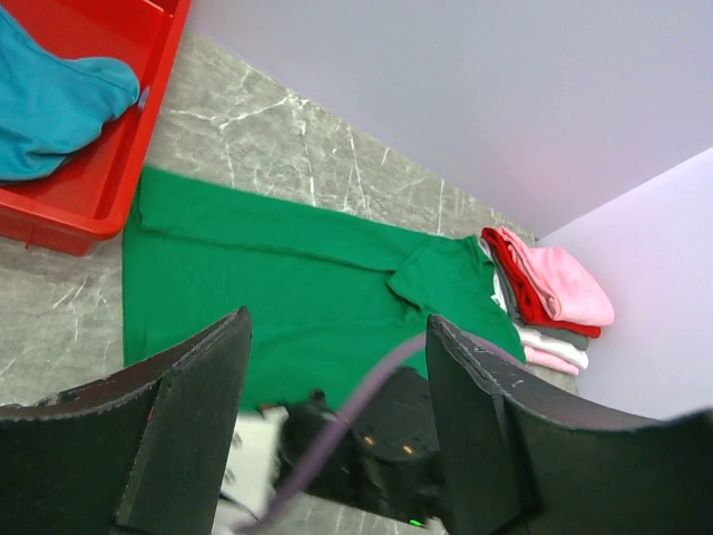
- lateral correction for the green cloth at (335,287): left
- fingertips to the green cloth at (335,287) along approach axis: 26.7 cm
